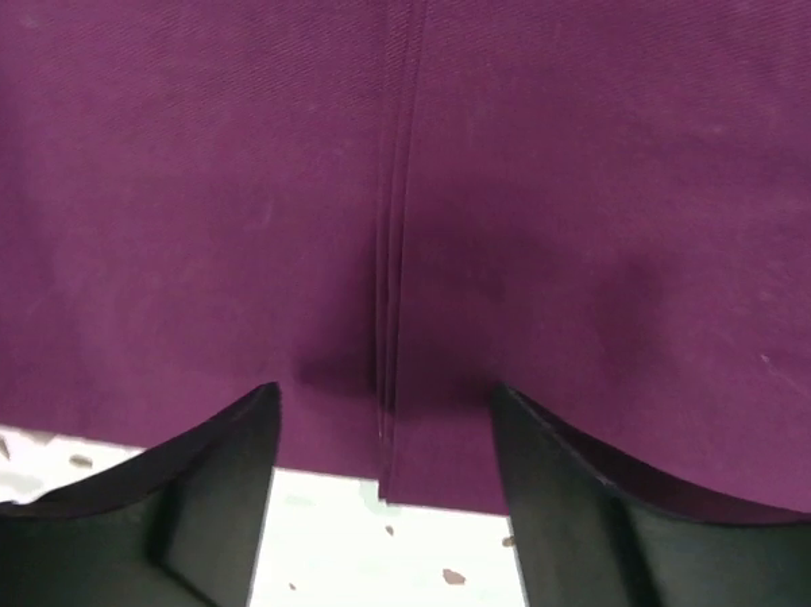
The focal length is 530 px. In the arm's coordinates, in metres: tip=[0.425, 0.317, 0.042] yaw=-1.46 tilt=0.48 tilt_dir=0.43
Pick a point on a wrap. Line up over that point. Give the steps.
Wrap: at (393, 270)
Going straight down, the gripper lands at: (391, 376)
Offset right in the image ≈ 0.001 m
Offset up in the image ≈ 0.033 m
Image right, in the arm's axes = (cos(yaw), sin(yaw)) = (cos(-1.46), sin(-1.46)) = (0.111, -0.994)
Image up, in the arm's axes = (-sin(yaw), cos(yaw)) = (0.994, 0.111)
Move = offset right * image right + offset up * image up = 0.001 * (0.111, -0.994) + 0.033 * (0.994, 0.111) = (0.033, 0.003) m
New position = tip + move = (0.425, 0.317) + (0.033, 0.003) = (0.458, 0.320) m
Length of the move = sqrt(0.033^2 + 0.003^2) = 0.033 m
Lined up to begin with (within 0.02 m)? 0.033 >= 0.02, so no
